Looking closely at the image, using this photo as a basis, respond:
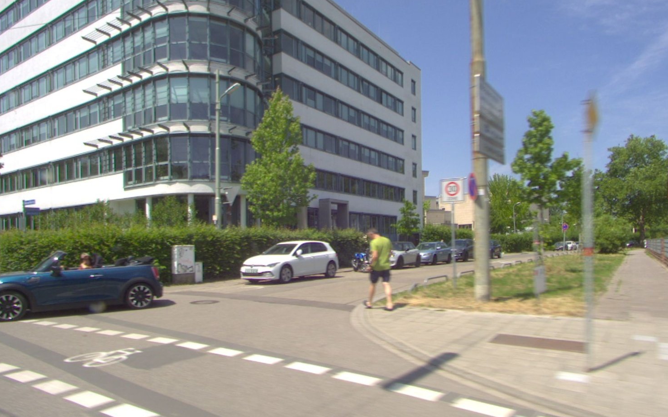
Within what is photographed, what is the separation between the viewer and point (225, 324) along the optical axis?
810cm

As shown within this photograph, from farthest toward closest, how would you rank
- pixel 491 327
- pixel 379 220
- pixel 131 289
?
pixel 379 220
pixel 131 289
pixel 491 327

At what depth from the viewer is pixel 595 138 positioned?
4.95 m

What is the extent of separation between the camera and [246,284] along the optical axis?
15791mm

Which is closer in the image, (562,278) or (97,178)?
(562,278)

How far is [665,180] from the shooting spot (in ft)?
231

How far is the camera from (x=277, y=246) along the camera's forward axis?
1714cm

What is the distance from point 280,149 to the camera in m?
23.2

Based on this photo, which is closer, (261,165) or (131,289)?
(131,289)

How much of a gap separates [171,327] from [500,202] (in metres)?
72.4

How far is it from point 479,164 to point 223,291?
834 cm

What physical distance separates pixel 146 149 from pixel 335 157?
1706 cm

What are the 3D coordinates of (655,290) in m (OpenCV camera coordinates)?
(8.73, 2.15, 12.24)

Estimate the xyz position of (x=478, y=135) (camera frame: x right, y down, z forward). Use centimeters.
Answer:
(288, -139, 911)

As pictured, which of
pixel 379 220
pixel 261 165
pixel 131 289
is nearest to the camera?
pixel 131 289

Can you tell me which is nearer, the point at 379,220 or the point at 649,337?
the point at 649,337

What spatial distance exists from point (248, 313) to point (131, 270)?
9.95 feet

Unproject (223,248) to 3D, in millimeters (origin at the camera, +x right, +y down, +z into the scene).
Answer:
(-4280, 1475, 17022)

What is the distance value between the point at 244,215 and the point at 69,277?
619 inches

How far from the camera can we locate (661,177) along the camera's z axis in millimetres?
70574

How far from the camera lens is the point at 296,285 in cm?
1485

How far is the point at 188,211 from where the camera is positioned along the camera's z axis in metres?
19.8

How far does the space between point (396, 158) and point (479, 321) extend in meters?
41.1
